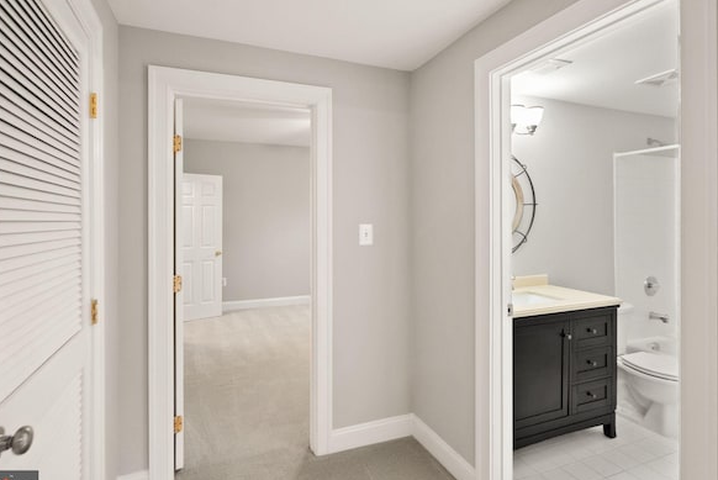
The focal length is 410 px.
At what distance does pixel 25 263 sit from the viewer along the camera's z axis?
1024 mm

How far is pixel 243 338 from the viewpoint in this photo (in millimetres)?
4777

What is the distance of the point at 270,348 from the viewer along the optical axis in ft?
14.5

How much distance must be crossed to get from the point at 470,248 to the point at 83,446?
1856 mm

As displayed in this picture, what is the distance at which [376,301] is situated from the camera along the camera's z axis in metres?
2.59

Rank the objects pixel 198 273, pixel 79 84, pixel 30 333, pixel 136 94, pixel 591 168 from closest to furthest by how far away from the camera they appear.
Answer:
pixel 30 333
pixel 79 84
pixel 136 94
pixel 591 168
pixel 198 273

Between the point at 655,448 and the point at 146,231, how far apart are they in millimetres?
3213

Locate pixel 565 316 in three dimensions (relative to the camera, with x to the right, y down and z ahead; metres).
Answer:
(1.22, 0.45, 2.48)

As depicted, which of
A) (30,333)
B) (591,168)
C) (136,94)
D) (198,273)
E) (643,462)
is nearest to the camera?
(30,333)

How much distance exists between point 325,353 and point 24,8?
2.00 m

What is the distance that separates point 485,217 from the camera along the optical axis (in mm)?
2012

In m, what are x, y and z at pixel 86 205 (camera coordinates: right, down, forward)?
(-1.03, -0.13, 1.52)

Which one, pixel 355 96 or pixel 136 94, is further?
pixel 355 96

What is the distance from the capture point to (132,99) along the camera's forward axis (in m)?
2.00

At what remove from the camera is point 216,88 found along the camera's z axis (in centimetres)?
215

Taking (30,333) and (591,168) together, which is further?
(591,168)

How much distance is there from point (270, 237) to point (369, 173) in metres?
4.31

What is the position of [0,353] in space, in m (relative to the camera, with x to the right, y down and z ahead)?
(-0.79, 0.25, 0.89)

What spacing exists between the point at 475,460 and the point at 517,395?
1.49 ft

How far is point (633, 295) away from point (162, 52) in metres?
4.04

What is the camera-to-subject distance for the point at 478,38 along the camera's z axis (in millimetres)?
2035

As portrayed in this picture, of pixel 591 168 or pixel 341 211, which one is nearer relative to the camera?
pixel 341 211

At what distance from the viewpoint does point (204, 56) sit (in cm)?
214
